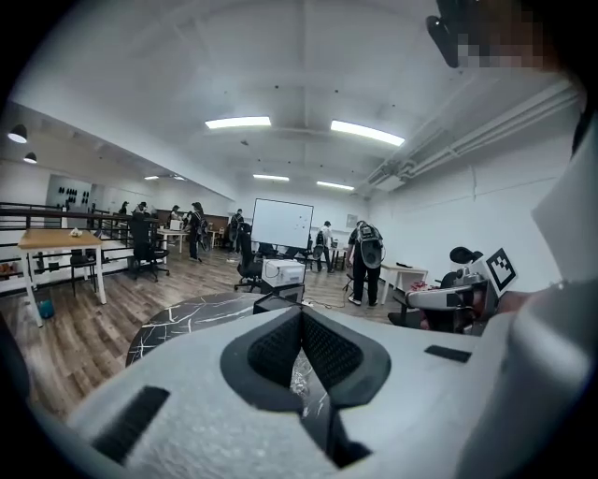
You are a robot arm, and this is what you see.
The distance from the camera to the spot at (173,245) is 4.42 meters.
Looking through the camera, the spot at (234,146) is about 3.62 meters away.
Of the spot at (349,146) and the spot at (344,250), the one in front from the camera's view is the spot at (349,146).
The spot at (405,232) is at a depth of 3.18 meters.
The camera sees the spot at (234,273) at a depth of 3.02 meters.
The z-distance from the camera to the spot at (405,288) is 2.84 meters.
